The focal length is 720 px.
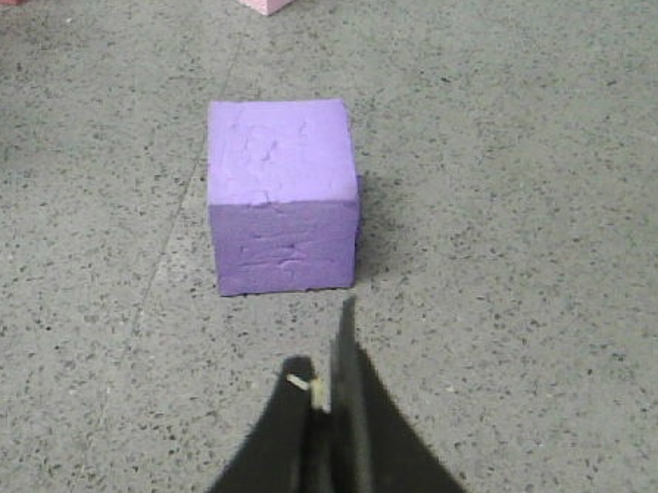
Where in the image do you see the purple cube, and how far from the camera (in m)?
(283, 192), 0.275 m

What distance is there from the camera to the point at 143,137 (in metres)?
0.377

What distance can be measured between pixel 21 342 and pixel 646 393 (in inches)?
9.89

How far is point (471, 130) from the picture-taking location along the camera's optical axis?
38.6 centimetres

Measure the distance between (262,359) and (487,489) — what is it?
0.320 ft

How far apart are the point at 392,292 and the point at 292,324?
4.7 cm

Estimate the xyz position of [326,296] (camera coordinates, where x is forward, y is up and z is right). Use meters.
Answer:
(0.317, -0.022, -0.001)

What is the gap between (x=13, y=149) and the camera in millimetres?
369

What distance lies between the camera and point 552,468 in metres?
0.272

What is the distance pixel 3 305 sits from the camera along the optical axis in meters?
0.309

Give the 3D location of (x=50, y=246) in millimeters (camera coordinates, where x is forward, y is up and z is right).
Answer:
(329, 0, -127)

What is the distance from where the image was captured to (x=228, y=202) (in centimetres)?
27.1

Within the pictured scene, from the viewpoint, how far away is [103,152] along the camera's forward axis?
36.9 cm

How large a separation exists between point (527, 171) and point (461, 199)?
0.041 metres

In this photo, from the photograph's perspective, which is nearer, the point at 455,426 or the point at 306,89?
the point at 455,426

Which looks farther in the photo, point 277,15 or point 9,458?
point 277,15

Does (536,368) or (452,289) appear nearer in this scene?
(536,368)

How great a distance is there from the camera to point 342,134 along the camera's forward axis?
0.296 meters
